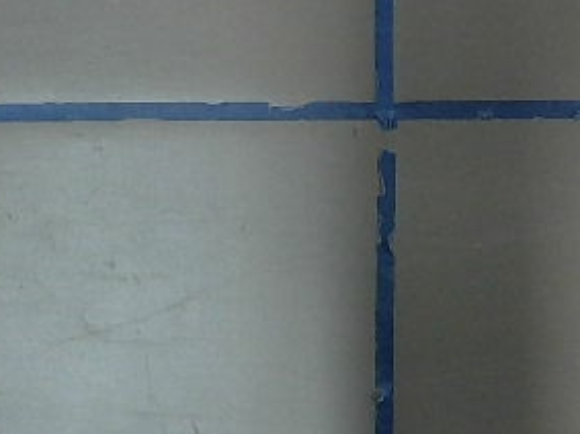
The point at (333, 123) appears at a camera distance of 20.6in.
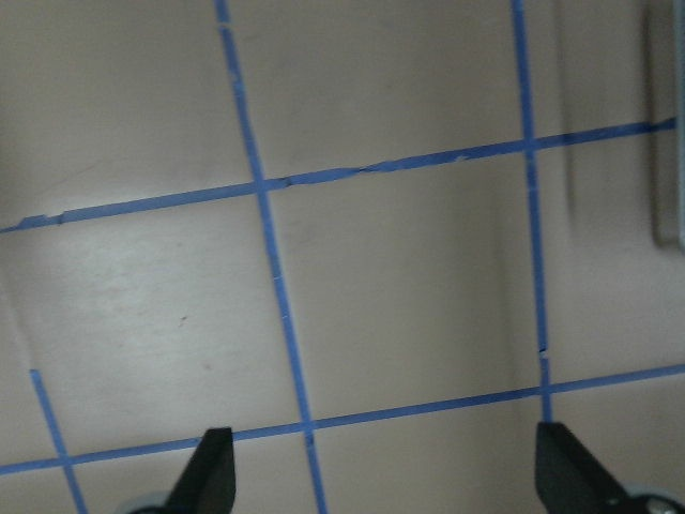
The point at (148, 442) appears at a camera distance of 19.5in.
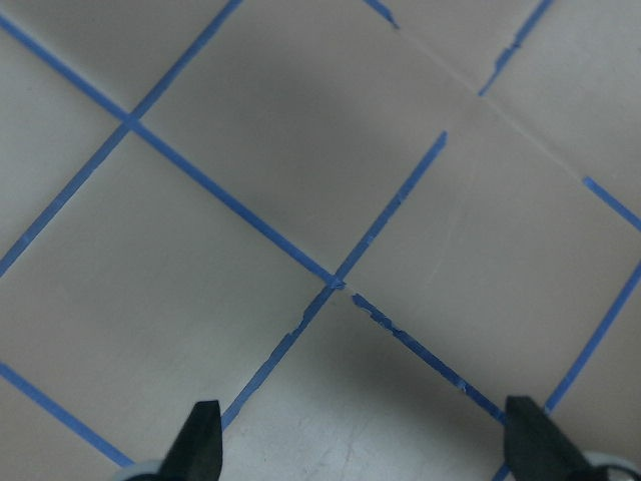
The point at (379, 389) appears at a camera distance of 17.2in.
